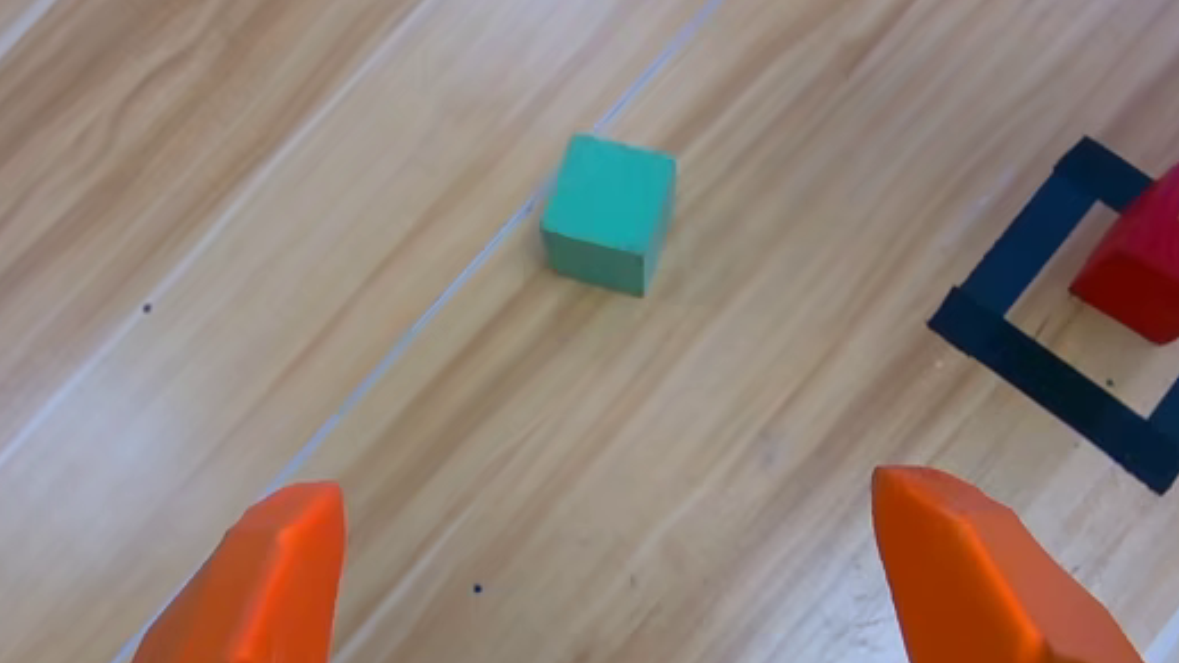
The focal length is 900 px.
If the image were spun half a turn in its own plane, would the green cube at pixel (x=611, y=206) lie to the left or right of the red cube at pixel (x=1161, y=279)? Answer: Right.
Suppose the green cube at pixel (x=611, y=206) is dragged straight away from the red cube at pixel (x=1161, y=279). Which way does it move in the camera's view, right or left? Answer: Left.
